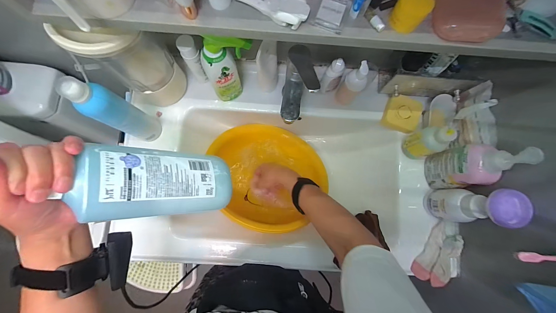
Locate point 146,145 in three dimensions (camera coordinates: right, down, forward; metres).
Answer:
(-0.324, -0.026, 0.588)

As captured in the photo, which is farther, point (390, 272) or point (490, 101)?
point (490, 101)

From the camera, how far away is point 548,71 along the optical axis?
38.5 cm

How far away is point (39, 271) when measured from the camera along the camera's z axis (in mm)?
261

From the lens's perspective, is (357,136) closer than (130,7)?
No

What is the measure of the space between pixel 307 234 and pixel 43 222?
52.2cm

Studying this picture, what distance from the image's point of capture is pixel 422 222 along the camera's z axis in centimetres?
59.1

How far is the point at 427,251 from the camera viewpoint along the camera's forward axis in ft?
1.86

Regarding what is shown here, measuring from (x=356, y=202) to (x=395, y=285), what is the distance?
417 millimetres

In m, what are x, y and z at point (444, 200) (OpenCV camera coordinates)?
(0.356, 0.093, 0.511)

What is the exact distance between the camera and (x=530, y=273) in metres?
0.44

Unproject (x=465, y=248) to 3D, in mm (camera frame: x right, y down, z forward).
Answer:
(445, 218, 566)

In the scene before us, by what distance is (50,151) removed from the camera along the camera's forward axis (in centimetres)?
23.9

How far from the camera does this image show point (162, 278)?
1.20 metres

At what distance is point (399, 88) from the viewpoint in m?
0.56

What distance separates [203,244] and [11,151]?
0.40m

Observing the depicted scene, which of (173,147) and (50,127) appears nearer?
(173,147)

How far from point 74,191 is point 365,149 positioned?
24.34 inches

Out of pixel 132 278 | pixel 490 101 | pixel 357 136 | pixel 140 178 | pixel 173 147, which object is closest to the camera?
pixel 140 178

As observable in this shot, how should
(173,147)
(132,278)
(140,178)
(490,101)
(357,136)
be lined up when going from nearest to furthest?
(140,178) < (490,101) < (173,147) < (357,136) < (132,278)

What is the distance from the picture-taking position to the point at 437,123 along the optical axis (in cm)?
61.4

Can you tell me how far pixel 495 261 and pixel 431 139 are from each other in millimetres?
290

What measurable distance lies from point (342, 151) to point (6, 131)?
89.8cm
